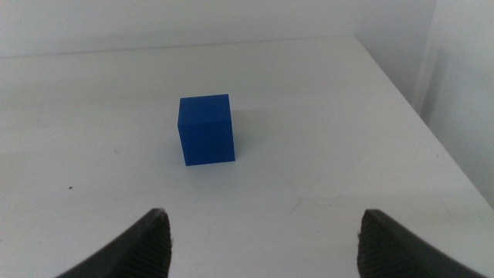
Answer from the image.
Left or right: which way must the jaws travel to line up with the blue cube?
left
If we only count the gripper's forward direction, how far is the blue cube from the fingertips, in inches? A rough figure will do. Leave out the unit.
9
